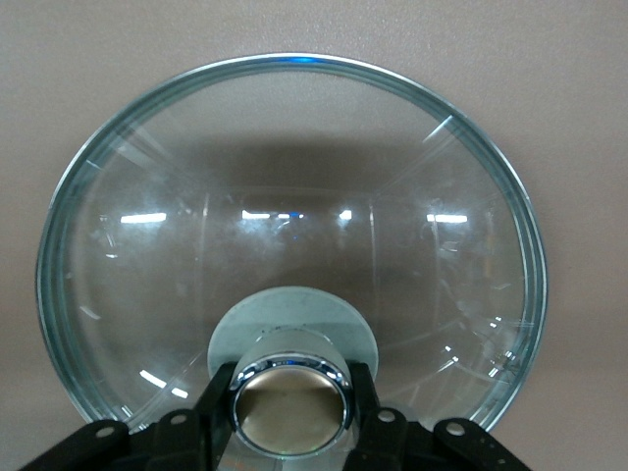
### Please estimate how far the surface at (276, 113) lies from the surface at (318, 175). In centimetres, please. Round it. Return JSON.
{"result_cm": 3}

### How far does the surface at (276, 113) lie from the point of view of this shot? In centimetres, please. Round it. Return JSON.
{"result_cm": 16}

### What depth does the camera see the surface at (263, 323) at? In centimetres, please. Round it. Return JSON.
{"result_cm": 15}

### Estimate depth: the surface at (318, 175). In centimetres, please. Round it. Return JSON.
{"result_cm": 17}

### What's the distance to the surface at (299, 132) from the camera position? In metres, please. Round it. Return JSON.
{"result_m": 0.16}

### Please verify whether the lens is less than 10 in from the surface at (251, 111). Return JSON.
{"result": true}

